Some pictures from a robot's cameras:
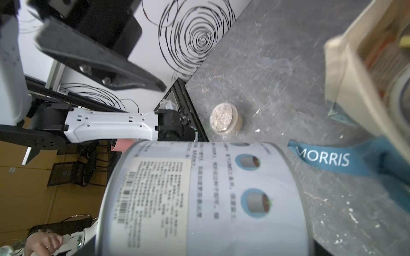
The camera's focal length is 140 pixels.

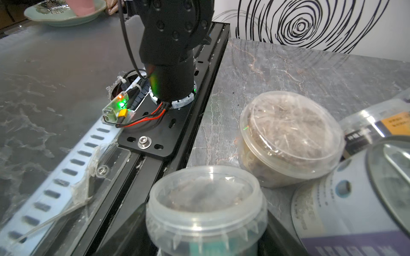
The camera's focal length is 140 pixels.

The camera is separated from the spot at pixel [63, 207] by 5.3in.
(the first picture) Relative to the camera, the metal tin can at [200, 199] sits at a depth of 2.3in.
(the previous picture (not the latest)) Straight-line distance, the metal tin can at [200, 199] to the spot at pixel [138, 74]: 3.3in.
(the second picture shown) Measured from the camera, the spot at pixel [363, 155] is 3.4in away.
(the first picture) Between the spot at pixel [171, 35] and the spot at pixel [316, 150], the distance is 22.3in.
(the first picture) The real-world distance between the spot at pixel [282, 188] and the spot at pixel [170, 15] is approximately 23.9in.
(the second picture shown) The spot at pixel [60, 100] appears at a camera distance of 8.6in.
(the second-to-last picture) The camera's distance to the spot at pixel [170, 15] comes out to 19.8in.
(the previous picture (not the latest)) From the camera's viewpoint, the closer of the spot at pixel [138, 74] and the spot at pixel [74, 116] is the spot at pixel [138, 74].
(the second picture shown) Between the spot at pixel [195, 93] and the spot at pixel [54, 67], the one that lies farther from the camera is the spot at pixel [54, 67].
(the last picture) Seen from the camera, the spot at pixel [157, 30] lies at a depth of 5.2in.
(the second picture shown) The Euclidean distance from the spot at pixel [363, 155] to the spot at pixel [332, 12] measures 16.9in.
